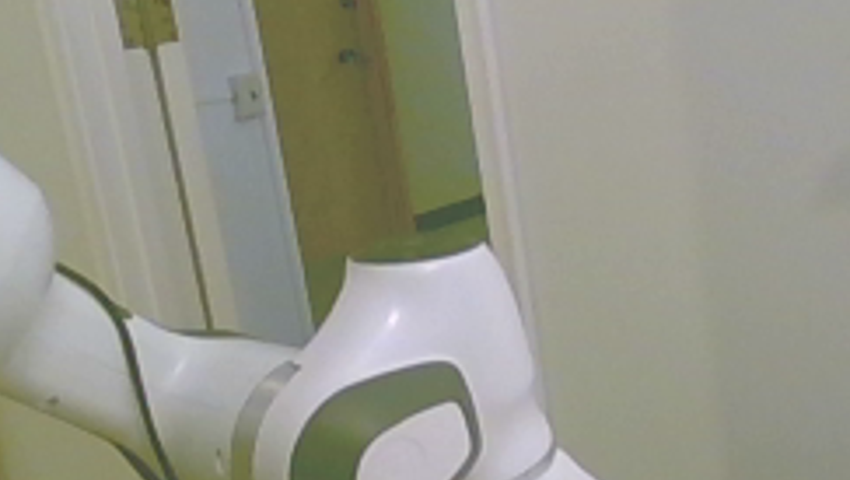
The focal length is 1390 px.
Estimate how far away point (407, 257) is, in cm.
69.0
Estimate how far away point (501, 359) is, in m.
0.712
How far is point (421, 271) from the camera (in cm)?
68.5
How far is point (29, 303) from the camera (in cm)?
53.0
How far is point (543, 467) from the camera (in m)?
0.742
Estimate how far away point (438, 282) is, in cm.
68.6
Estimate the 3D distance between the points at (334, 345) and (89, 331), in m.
0.116
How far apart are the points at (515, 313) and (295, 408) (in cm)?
13.4
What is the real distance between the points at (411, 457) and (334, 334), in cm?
7.2
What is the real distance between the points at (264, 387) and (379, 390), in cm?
6.1
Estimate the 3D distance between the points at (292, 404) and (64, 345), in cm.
11.1
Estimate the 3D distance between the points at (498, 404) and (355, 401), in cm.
9.3
